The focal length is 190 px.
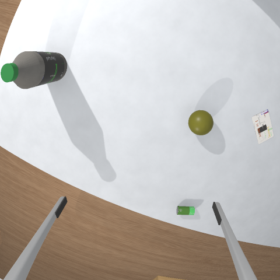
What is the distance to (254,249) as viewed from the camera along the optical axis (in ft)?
5.573

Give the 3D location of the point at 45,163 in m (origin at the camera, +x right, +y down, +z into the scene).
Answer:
(-0.271, 0.066, 0.501)

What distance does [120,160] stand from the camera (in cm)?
48.4

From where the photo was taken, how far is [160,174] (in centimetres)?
49.5

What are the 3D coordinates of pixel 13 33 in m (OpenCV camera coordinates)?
(-0.334, -0.268, 0.366)

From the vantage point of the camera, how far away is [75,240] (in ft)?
5.431

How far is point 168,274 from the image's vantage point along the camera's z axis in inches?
73.45

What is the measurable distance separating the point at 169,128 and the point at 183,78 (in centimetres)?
12.3

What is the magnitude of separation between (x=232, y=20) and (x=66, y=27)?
0.376m

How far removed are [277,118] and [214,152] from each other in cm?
20.3

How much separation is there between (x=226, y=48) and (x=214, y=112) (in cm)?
15.4

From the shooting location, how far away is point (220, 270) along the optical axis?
185.7 cm

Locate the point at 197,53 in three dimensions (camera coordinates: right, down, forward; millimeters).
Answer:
(122, -189, 377)

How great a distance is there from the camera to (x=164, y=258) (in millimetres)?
1717

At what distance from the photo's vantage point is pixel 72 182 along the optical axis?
51.9 centimetres

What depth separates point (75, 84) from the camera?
1.363 feet

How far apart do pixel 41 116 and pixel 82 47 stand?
19.8 centimetres
